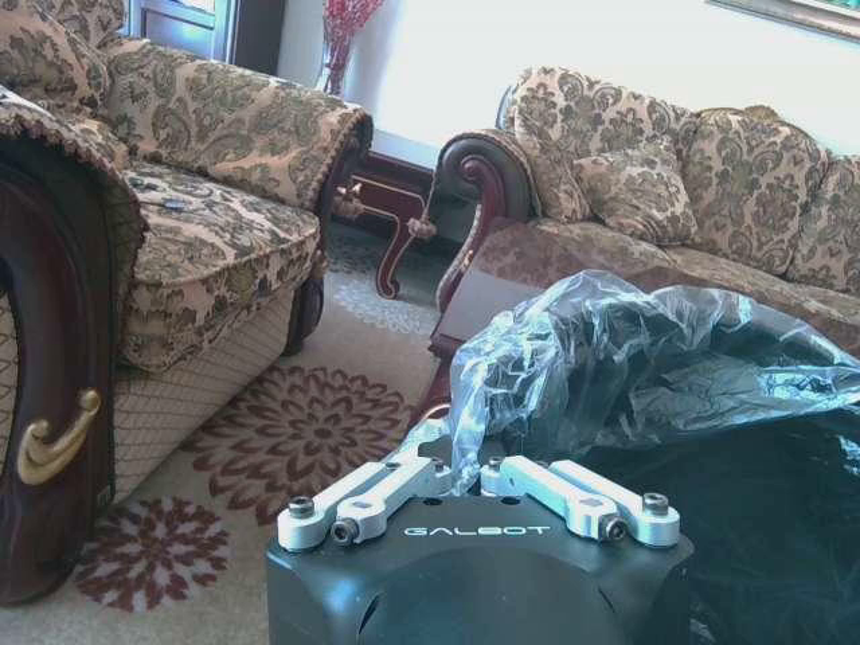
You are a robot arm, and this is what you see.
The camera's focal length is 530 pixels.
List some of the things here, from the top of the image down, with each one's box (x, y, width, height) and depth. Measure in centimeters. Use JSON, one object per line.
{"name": "floral sofa", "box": [0, 0, 372, 605], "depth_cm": 84.3}
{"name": "floral throw pillow", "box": [0, 0, 109, 112], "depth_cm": 93.9}
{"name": "glass vase", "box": [316, 26, 36, 71], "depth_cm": 225.3}
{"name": "floral sofa", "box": [435, 67, 425, 289], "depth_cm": 198.0}
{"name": "floral throw pillow", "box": [574, 140, 122, 106], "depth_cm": 189.9}
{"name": "brown patterned rug", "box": [0, 227, 445, 418], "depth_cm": 80.7}

